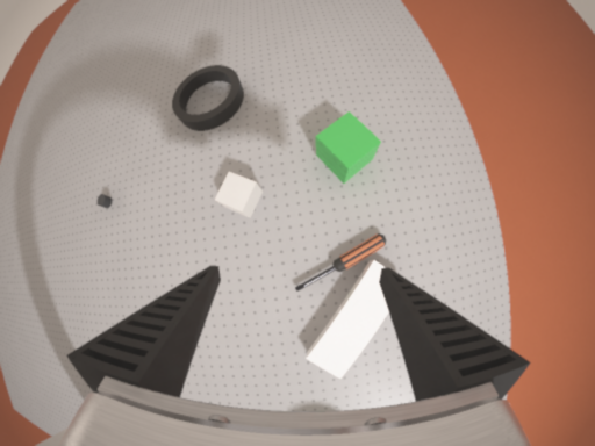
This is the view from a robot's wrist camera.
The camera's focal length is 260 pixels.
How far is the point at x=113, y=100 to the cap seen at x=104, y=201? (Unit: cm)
21 cm
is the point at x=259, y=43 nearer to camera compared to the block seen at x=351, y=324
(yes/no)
no
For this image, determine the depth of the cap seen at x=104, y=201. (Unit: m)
0.29 m
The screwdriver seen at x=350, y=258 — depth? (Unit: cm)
26 cm
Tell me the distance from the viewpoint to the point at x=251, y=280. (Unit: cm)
28 cm
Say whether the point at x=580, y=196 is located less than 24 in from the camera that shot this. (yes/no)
no
